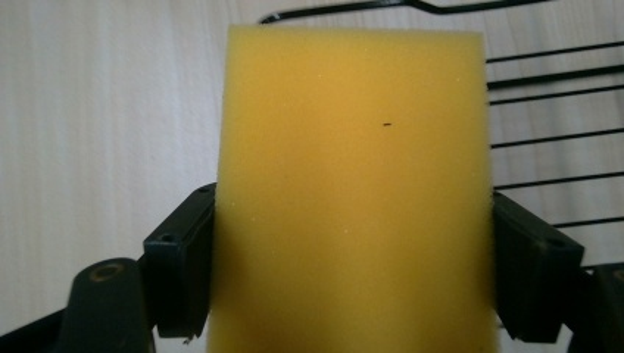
> depth of the spot at x=181, y=222
Use centimeters. Use a full sentence.
From the look of it, the spot at x=181, y=222 is 7.1 centimeters from the camera.
> depth of the sponge at x=352, y=169
Use centimeters. Use a full sentence.
From the look of it, the sponge at x=352, y=169 is 7.7 centimeters from the camera.
> depth of the spot at x=505, y=272
Use centimeters. Use a full sentence.
From the look of it, the spot at x=505, y=272 is 7.3 centimeters from the camera.
> depth of the spot at x=380, y=222
Use centimeters. Use a full sentence.
From the look of it, the spot at x=380, y=222 is 7.5 centimeters from the camera.
> depth of the spot at x=128, y=118
Use centimeters. Use a full sentence.
From the look of it, the spot at x=128, y=118 is 17.6 centimeters from the camera.
> depth of the spot at x=467, y=181
Use centimeters. Use a full sentence.
From the look of it, the spot at x=467, y=181 is 7.7 centimeters from the camera.
> In this image, is the spot at x=383, y=99 over 20 centimeters away from the camera? Answer yes or no.
No
> Tell me the distance from the viewpoint to the spot at x=264, y=62. Use centimeters. Use a full sentence.
Along the camera's viewing axis, the spot at x=264, y=62 is 8.0 centimeters out.
